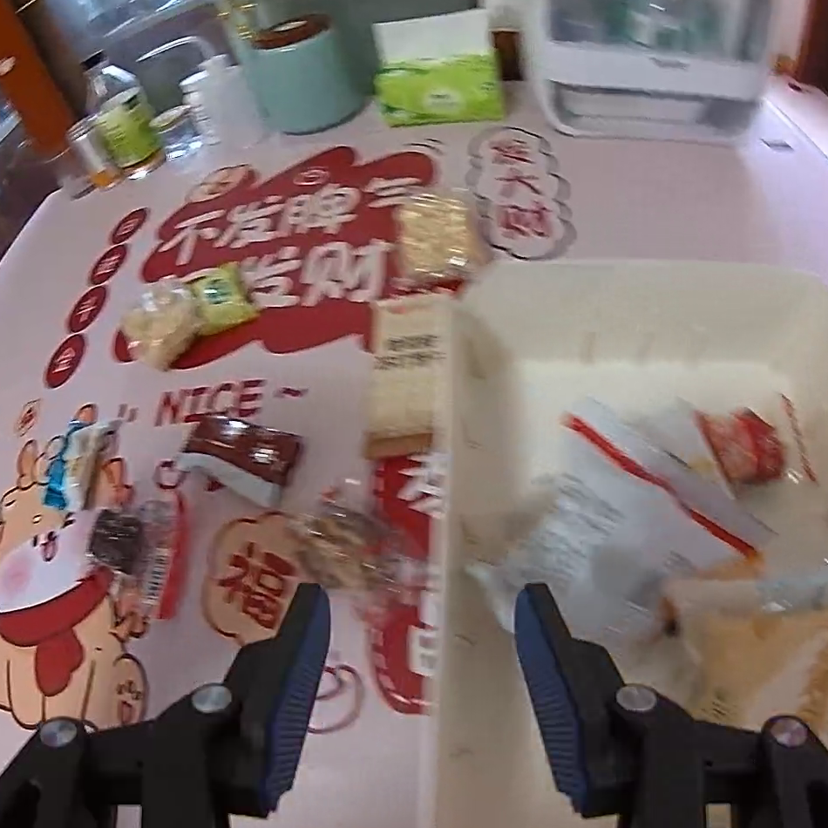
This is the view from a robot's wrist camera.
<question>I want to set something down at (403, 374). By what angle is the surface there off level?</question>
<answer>5 deg.</answer>
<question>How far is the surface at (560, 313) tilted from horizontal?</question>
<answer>86 deg.</answer>
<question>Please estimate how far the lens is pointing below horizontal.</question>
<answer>57 deg.</answer>
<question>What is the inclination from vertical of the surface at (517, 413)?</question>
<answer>89 deg.</answer>
